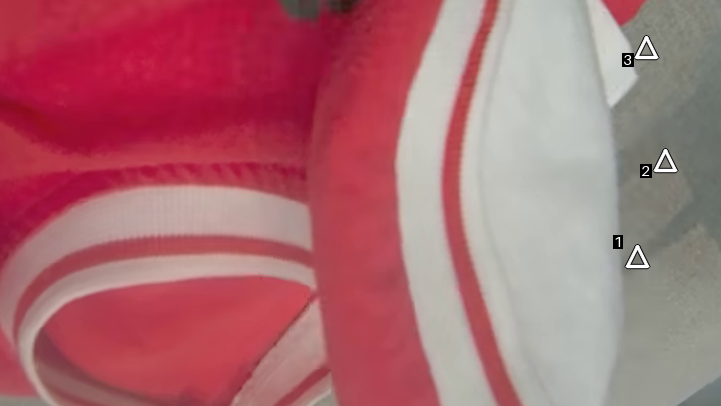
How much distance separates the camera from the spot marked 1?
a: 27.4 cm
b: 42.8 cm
a

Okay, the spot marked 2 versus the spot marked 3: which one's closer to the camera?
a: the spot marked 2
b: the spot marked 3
b

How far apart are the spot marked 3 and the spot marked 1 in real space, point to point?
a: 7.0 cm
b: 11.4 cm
b

